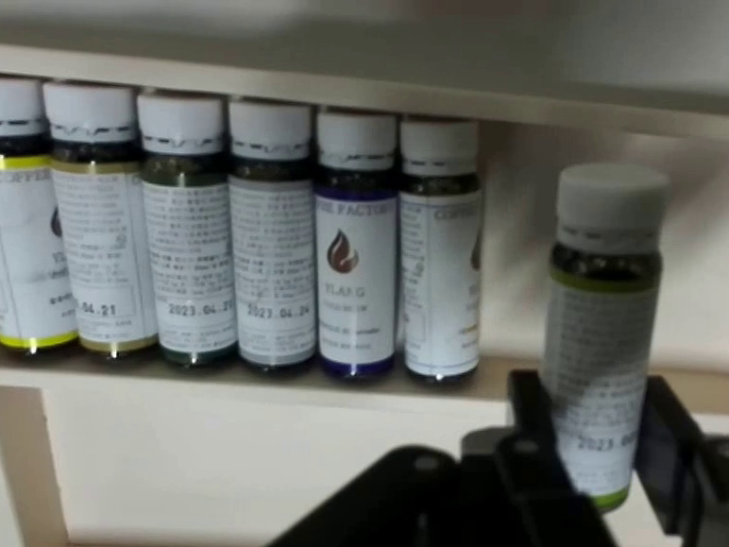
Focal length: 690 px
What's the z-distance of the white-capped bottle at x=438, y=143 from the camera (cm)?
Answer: 18.6 cm
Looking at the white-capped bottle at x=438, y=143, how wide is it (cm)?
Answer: 2.3 cm
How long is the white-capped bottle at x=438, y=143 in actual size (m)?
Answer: 0.078 m
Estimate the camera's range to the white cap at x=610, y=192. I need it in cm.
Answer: 14.6 cm
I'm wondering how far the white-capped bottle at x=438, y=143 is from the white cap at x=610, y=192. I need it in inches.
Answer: 2.4 in
